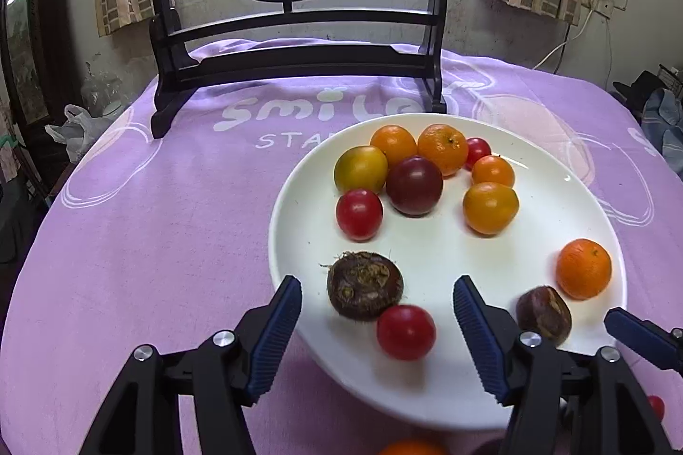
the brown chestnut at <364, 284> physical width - 0.042 metres
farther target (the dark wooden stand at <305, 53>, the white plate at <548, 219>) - The dark wooden stand
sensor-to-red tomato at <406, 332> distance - 0.131 metres
